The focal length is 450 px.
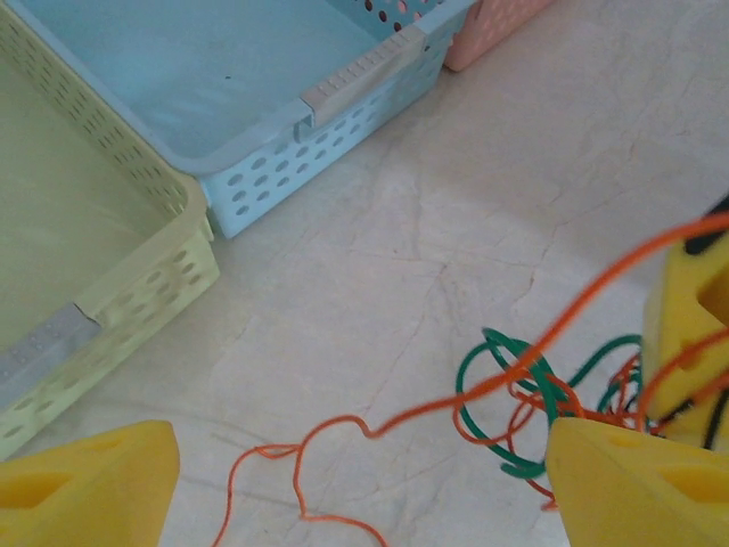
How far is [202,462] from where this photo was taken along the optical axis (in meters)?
0.22

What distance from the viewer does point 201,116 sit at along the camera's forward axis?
297mm

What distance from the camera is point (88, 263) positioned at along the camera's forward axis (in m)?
0.25

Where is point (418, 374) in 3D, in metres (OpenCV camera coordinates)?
(0.033, 0.054, 0.245)

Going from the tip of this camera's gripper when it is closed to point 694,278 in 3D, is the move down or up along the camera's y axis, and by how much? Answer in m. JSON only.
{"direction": "up", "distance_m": 0.034}

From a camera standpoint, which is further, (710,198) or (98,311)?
(710,198)

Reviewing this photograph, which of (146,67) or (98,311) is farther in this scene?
(146,67)

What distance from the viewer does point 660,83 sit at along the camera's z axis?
13.72 inches

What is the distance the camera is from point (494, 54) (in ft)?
1.14

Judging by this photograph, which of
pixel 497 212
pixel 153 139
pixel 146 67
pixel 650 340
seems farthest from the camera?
pixel 146 67

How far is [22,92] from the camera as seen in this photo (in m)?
0.29

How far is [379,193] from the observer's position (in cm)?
28.8

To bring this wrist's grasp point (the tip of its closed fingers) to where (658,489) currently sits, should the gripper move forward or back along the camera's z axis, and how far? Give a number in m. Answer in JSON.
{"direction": "back", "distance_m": 0.030}

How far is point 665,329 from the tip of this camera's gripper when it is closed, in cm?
7.0

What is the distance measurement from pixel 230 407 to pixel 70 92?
183 millimetres

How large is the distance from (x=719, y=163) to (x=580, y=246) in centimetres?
14.0

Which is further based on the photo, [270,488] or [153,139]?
[270,488]

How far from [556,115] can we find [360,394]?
0.25 m

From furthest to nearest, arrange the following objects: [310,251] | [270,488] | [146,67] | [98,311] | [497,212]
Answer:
[146,67]
[497,212]
[310,251]
[270,488]
[98,311]

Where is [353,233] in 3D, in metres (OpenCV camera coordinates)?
(-0.003, -0.026, 0.276)

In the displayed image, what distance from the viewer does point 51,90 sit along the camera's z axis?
26.0 cm

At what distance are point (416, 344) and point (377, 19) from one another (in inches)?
9.37

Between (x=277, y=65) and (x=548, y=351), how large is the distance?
0.866 feet

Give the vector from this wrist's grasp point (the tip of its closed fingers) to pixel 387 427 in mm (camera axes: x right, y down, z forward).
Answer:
(15, 45, 140)

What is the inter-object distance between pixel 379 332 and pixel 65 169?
216 mm

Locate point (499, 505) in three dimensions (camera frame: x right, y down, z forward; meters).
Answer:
(0.071, 0.115, 0.222)

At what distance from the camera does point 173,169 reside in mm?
186
